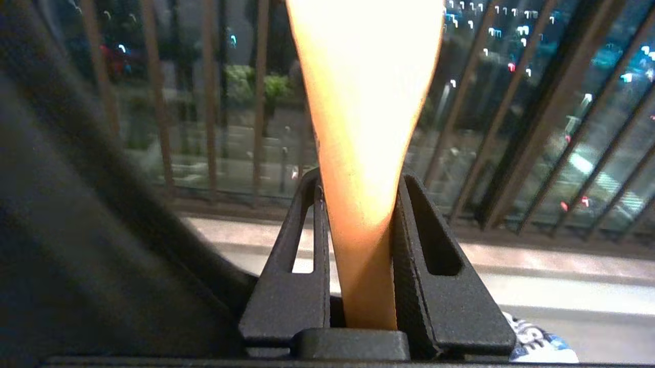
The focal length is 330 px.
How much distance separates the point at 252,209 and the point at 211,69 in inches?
17.57

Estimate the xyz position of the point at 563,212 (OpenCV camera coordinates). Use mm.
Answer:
(814, 90, 1143)

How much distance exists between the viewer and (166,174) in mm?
1019

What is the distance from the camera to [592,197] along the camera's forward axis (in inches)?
43.73

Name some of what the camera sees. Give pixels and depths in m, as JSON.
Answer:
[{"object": "grille", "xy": [537, 128], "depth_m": 0.951}]

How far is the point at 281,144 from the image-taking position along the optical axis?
979mm

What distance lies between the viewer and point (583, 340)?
126.4cm

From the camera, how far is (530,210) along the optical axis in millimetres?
1119

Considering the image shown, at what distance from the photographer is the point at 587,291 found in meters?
1.221

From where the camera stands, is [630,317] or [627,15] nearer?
[627,15]

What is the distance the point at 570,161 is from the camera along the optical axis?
1.032 meters

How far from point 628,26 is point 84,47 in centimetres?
136.8

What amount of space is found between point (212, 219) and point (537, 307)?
1.242 m

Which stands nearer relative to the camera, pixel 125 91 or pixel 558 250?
pixel 125 91

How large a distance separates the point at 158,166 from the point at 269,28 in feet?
1.763

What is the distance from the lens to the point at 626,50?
0.853 meters

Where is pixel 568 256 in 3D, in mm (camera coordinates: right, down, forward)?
(889, 258, 1218)
